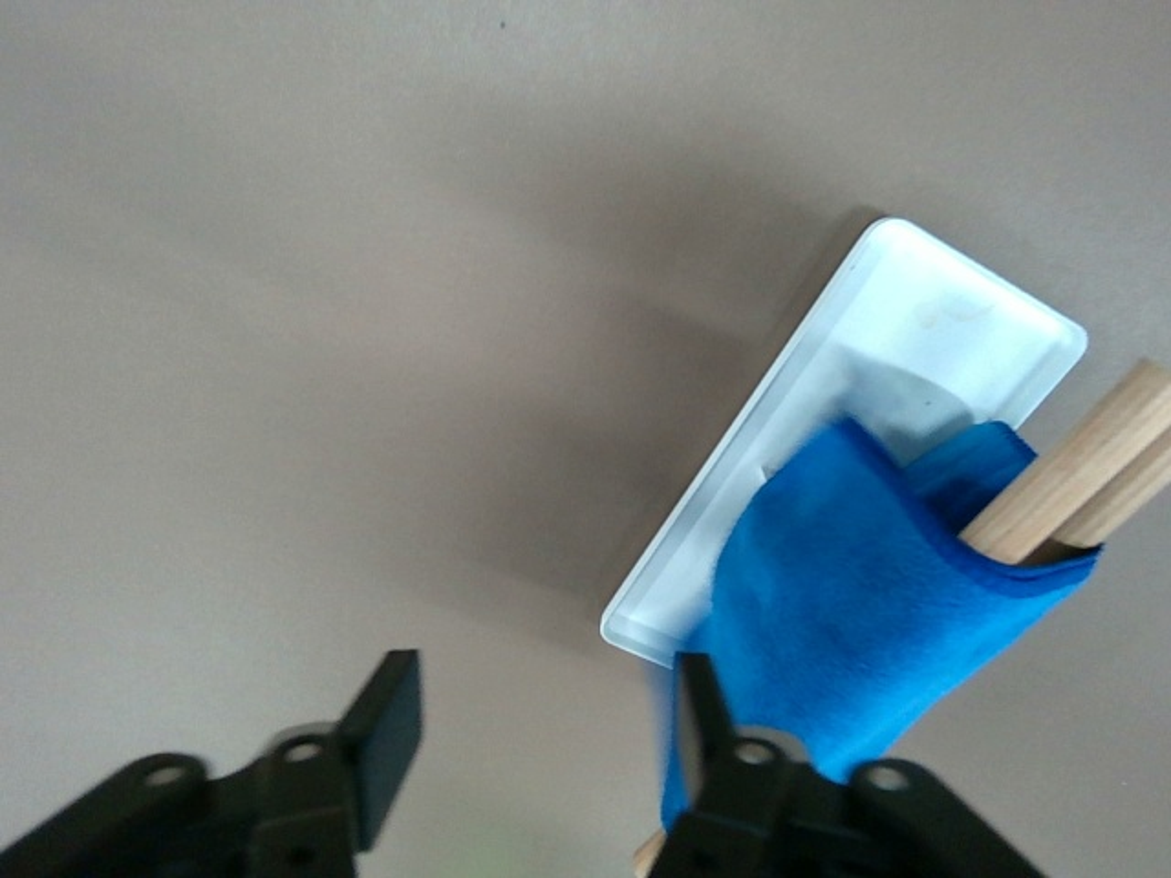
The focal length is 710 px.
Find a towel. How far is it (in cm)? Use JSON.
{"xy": [855, 611], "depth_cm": 22.0}
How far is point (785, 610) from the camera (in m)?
0.25
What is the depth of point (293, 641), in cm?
38.9
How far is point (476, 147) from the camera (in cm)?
27.6
